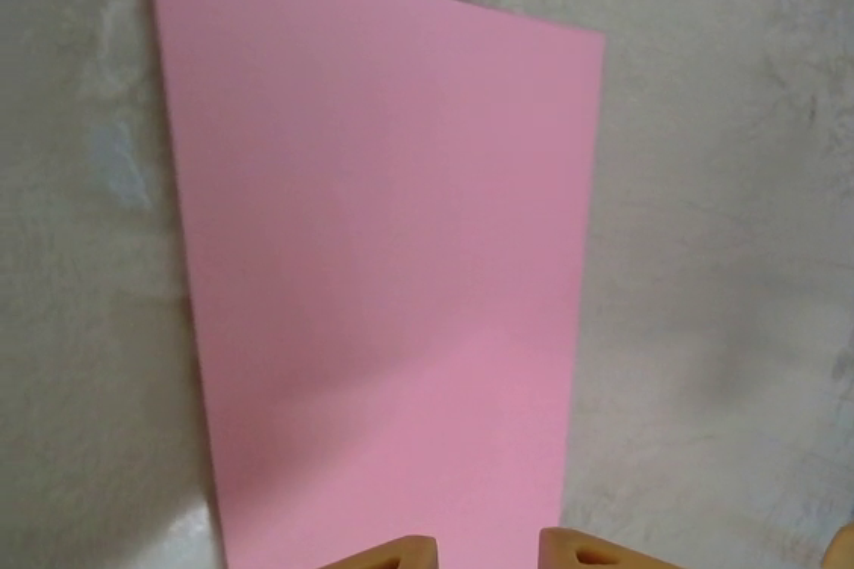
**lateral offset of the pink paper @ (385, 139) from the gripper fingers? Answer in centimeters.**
left: 1.7 centimeters

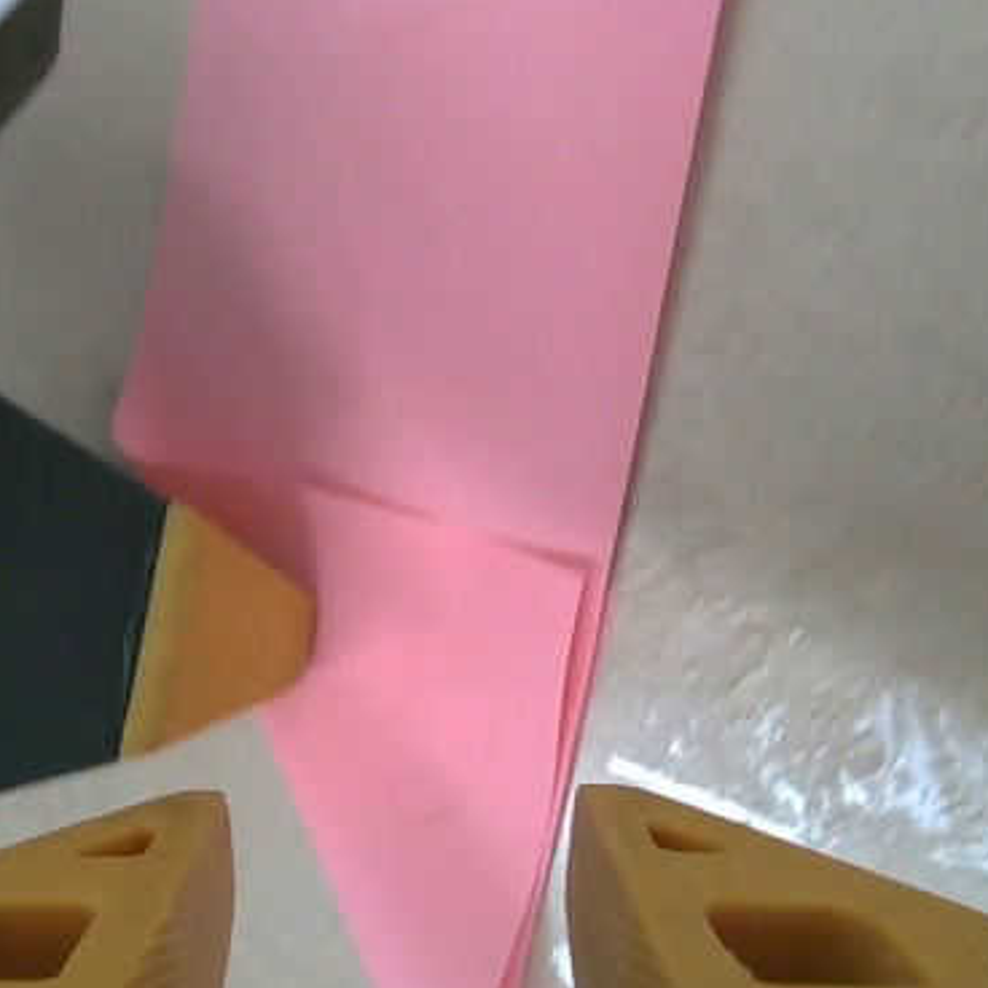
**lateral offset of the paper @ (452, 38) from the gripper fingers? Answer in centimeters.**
right: 0.6 centimeters

